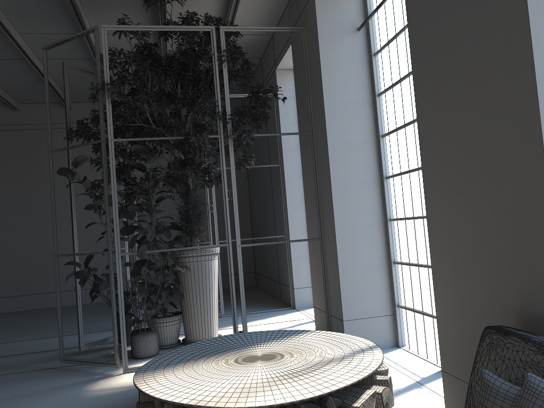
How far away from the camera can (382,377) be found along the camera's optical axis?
9.78ft

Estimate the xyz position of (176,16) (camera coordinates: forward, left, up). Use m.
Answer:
(6.59, 1.33, 2.62)

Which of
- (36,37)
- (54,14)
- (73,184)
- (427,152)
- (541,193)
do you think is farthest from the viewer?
(36,37)

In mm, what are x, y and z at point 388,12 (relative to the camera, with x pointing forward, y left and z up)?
(4445, -1095, 1807)

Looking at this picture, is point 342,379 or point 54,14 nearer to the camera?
point 342,379

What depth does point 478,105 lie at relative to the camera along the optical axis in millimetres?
2379

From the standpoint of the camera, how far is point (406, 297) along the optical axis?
14.7ft

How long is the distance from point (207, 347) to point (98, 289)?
2147 mm

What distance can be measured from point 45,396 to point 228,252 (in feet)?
6.64

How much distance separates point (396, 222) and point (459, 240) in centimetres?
196

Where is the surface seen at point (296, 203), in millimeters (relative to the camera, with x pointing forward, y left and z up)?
(7365, -378, 4)

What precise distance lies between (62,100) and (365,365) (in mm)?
8845

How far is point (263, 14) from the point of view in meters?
6.74

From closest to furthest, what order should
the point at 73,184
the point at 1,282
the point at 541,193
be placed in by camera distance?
the point at 541,193 < the point at 73,184 < the point at 1,282

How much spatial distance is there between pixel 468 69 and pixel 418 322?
2573 mm

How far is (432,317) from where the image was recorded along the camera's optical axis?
405 cm

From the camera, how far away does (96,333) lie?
658 cm

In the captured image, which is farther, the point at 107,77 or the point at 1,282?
the point at 1,282

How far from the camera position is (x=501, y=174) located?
2.25 meters

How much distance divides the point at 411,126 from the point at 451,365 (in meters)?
2.16

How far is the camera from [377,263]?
4686 mm

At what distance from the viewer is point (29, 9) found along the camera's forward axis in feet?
19.9

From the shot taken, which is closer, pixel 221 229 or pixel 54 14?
pixel 54 14
